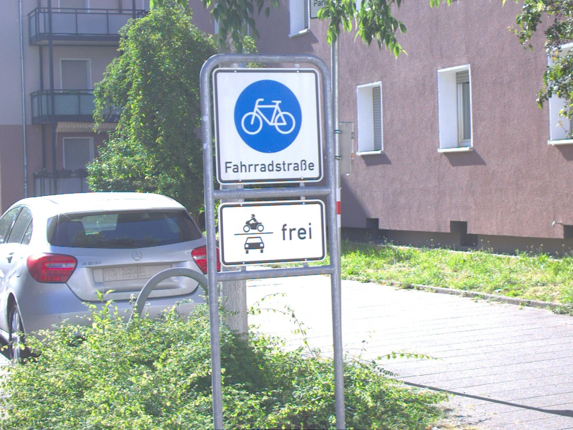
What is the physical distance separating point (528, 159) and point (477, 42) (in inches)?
95.0

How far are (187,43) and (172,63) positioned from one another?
560 mm

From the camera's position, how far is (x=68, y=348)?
824cm

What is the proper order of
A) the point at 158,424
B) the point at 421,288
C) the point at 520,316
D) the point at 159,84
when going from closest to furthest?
1. the point at 158,424
2. the point at 520,316
3. the point at 421,288
4. the point at 159,84

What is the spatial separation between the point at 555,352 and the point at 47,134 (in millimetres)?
35524

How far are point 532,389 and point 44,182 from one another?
36679mm

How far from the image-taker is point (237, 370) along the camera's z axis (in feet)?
22.9

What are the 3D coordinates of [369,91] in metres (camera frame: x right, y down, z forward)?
(1.64, -2.42, 24.20)

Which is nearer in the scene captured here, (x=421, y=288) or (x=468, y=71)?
(x=421, y=288)

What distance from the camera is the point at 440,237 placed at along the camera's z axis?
2219 centimetres

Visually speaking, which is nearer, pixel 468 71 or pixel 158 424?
pixel 158 424

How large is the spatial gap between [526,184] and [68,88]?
27.7 m

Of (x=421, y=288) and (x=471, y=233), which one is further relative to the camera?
(x=471, y=233)

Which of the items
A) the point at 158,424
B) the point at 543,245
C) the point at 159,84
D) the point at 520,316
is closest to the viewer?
the point at 158,424

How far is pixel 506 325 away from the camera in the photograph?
11780 mm

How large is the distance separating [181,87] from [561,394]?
1823 cm

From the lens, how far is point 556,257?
56.1 ft

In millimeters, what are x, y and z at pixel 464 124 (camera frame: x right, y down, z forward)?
(3079, -1555, 21252)

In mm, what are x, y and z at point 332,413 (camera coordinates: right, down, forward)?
(267, 1139, 7094)

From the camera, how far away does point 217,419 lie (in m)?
6.90

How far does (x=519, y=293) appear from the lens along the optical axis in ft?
46.2

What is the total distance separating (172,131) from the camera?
25.4m

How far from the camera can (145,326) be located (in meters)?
8.01
